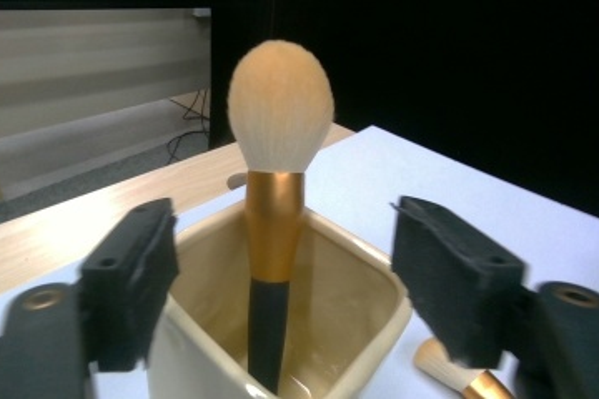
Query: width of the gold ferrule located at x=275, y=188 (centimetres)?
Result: about 2.1 centimetres
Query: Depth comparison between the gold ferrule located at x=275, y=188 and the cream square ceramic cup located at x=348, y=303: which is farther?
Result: the cream square ceramic cup
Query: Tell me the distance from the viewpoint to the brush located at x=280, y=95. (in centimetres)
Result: about 13.0 centimetres
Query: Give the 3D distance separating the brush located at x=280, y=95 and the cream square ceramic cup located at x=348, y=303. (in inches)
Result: about 3.8 inches
